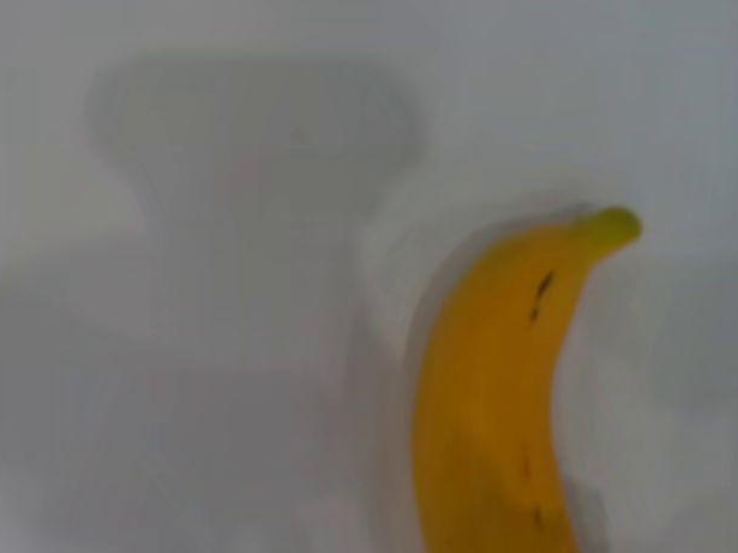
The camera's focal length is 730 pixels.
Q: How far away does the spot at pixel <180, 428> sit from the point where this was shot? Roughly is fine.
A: Around 0.18 m.
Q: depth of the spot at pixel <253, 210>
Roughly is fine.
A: Around 0.19 m.
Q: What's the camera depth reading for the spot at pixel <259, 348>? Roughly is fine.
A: Around 0.19 m.
